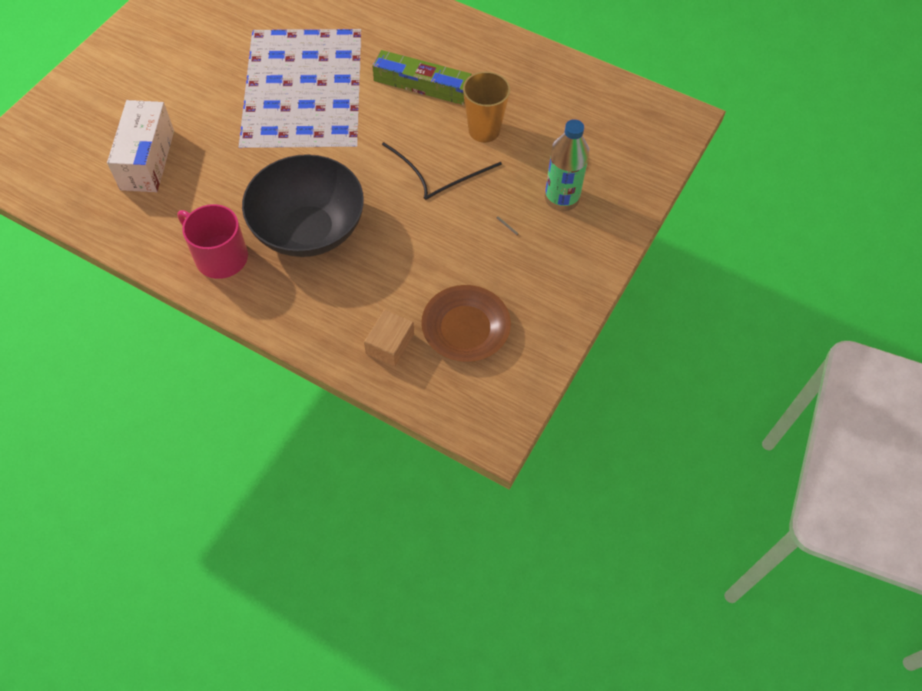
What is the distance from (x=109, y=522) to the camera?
2.038 metres

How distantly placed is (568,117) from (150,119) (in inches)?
29.03

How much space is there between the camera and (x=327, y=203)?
157.1cm

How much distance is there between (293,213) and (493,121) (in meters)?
0.381

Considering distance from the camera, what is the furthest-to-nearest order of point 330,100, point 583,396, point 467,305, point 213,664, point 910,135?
point 910,135 > point 583,396 > point 213,664 > point 330,100 > point 467,305

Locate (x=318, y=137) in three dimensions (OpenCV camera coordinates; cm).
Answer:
(-25.5, -37.3, 165.1)

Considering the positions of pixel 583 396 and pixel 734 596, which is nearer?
pixel 734 596

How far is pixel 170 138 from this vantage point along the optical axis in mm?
1637

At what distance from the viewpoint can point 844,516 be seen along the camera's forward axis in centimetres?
159.2

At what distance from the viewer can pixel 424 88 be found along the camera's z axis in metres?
1.691

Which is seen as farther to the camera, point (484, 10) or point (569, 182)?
point (484, 10)

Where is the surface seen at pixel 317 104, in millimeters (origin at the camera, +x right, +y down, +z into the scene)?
(-263, -444, 1690)

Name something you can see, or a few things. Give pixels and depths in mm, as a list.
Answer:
- cup (486, 94): 1630 mm
- bowl (303, 205): 1570 mm

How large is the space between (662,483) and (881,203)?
106.5 centimetres

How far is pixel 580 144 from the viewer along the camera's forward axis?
1.458 metres

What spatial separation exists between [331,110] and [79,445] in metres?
1.024

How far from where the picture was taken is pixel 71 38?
276.6 cm

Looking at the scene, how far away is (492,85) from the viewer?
5.291 ft
